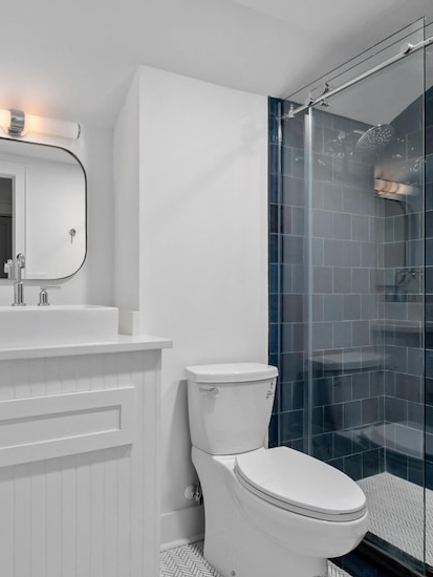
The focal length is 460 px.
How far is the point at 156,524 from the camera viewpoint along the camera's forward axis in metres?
1.79

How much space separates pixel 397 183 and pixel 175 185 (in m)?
0.90

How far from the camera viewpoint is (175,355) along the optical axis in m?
2.05

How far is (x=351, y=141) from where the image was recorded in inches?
79.1

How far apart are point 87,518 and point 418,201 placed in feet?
5.50

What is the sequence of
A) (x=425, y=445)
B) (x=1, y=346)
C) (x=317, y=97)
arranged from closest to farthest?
(x=1, y=346) → (x=425, y=445) → (x=317, y=97)

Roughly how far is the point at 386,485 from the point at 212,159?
157cm

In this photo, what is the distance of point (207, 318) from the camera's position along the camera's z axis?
7.06ft

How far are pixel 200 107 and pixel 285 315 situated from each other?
3.50 ft

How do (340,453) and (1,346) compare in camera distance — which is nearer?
(1,346)

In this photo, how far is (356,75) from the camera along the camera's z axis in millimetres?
1986

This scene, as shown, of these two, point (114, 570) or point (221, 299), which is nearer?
point (114, 570)

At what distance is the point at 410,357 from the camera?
1814 mm

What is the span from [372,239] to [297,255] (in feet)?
1.44

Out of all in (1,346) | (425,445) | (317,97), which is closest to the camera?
(1,346)

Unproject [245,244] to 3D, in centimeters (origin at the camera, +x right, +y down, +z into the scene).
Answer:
(14, -21, 228)

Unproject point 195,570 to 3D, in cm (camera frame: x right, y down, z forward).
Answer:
(-9, 118, 189)

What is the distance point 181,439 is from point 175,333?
489 mm

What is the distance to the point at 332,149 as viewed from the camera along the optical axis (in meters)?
2.09

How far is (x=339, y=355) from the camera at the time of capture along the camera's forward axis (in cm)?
208

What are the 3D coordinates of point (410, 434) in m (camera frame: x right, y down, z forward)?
(0.73, 0.56, 1.80)

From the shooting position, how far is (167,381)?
6.68 ft

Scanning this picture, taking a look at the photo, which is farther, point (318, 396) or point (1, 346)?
point (318, 396)
